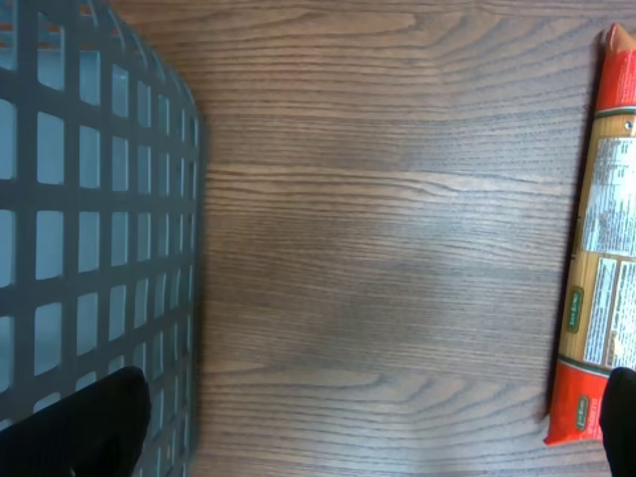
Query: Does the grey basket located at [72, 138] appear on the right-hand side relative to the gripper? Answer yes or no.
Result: No
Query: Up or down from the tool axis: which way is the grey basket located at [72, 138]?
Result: up
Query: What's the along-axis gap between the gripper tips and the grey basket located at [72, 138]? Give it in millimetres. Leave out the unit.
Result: 119
